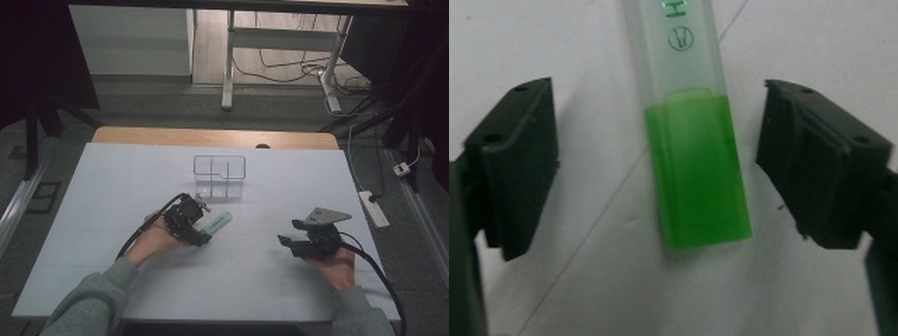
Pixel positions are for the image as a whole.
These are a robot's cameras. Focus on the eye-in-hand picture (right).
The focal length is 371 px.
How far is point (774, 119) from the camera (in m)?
0.093
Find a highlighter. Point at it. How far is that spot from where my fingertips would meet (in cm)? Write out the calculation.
Where the fingertips would meet: at (651, 125), depth ~ 10.8 cm
Highlighter: at (688, 116), depth ~ 9.8 cm
Ahead = object depth - fingertip depth = 9.8 - 10.8 = -1.0 cm
Right of the fingertips ~ 0.9 cm
Down from the fingertips ~ -0.2 cm
Total distance = sqrt(ahead**2 + right**2 + down**2) = sqrt((-1.0)**2 + 0.9**2 + (-0.2)**2) = 1.4 cm
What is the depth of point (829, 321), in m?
0.108
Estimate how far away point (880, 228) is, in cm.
6.9
